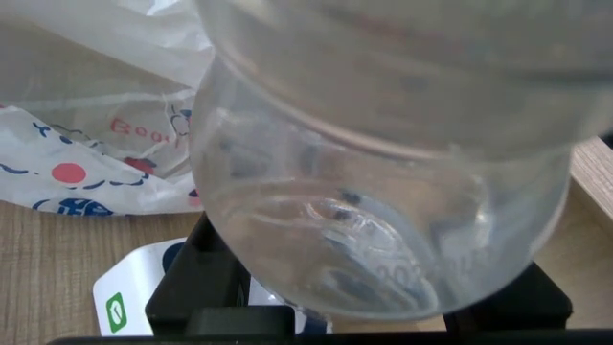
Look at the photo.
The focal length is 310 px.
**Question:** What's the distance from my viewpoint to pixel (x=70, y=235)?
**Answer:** Its depth is about 198 mm.

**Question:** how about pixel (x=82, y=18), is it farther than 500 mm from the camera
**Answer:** No

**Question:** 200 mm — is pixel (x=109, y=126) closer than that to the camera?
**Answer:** No

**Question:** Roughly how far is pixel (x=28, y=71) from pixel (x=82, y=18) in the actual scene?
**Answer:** 67 mm

